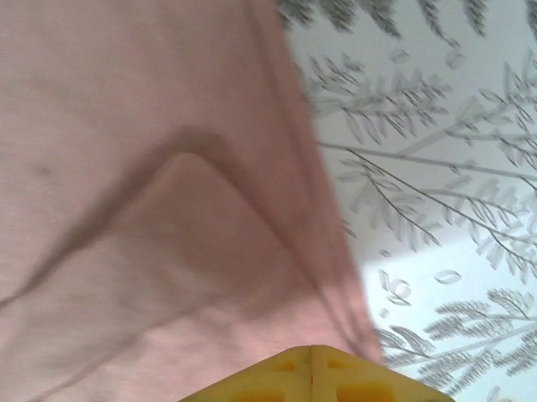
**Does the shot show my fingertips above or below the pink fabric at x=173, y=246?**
below

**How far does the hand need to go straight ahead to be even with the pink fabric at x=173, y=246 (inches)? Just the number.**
1.1

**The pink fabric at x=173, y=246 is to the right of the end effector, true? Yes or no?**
no

